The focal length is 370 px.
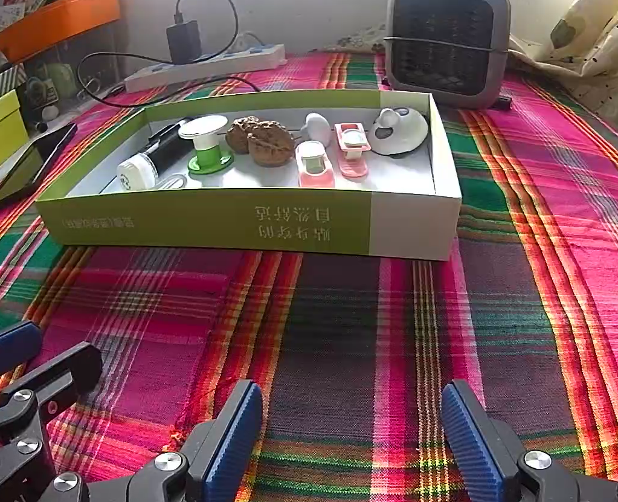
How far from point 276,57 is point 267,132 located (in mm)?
328

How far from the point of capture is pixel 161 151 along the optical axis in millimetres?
254

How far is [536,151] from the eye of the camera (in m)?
0.256

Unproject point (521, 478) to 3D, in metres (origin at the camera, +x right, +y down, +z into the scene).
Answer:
(0.045, 0.048, 0.059)

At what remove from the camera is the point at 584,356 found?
0.385 feet

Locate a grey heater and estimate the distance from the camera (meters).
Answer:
(445,40), 0.285 meters

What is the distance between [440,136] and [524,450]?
0.573 ft

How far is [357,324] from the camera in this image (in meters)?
0.144

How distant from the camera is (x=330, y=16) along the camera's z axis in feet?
1.818

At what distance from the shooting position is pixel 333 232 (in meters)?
0.165

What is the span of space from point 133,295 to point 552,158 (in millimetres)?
306

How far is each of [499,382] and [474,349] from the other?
17mm

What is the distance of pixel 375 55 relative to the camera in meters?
0.527

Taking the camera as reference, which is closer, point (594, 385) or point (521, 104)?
point (594, 385)

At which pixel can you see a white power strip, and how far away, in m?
(209,67), 0.489 m

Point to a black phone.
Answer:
(31, 167)

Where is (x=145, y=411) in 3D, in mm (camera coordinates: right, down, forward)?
(-63, 58, 121)

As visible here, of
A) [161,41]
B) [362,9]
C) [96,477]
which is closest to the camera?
[96,477]

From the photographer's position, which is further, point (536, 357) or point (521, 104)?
point (521, 104)

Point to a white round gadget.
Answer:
[400, 130]

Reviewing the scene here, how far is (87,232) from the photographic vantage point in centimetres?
19.3
